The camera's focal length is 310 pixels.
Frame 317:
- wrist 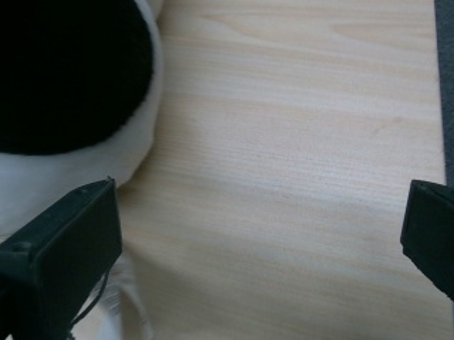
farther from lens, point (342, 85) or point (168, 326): point (342, 85)
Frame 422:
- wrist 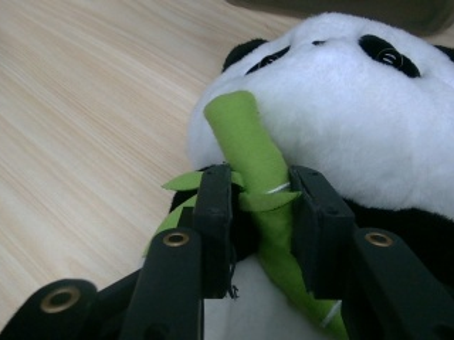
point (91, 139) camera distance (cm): 23
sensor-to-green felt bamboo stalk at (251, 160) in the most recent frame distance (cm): 10
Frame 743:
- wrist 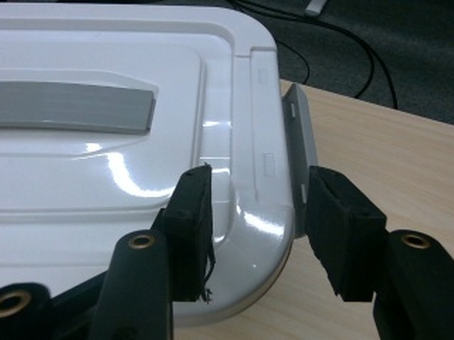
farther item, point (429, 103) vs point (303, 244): point (429, 103)
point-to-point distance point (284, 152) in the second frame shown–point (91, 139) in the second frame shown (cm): 17
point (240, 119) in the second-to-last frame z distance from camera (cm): 11
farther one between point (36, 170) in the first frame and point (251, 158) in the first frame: point (251, 158) in the first frame
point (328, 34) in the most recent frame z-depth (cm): 140
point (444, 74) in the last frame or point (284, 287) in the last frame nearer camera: point (284, 287) in the last frame
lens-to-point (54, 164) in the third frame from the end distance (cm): 10
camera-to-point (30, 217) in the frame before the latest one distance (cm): 22
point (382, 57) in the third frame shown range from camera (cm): 132
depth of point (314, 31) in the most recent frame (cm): 141
